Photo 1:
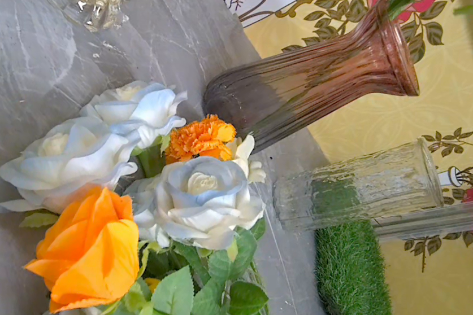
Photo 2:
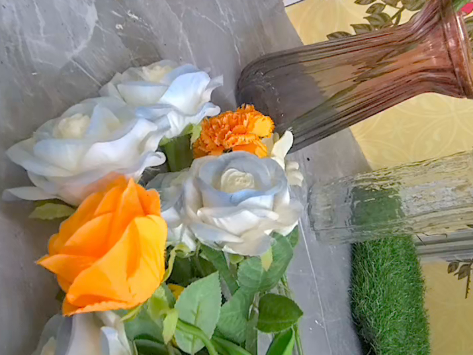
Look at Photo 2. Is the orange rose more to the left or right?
left

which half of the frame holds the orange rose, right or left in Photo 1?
left

